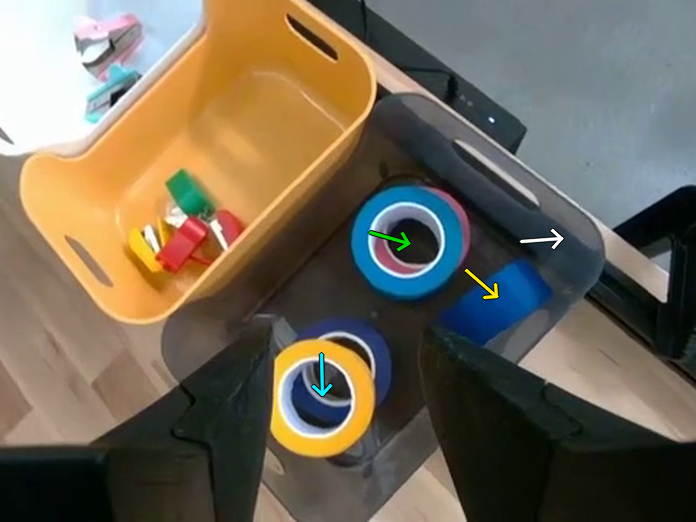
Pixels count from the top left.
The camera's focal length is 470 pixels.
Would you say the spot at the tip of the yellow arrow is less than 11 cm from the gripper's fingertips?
nope

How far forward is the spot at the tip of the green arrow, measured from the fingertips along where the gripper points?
About 19 cm along the axis.

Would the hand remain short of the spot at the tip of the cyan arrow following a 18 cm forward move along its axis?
nope

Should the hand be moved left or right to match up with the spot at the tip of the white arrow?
Going by the photo, right.

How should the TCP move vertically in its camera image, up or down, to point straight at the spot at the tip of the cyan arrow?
Go down.

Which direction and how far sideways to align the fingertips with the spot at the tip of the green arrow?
Just about 5 cm to the right.

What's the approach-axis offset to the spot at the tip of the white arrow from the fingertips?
13 cm or so.

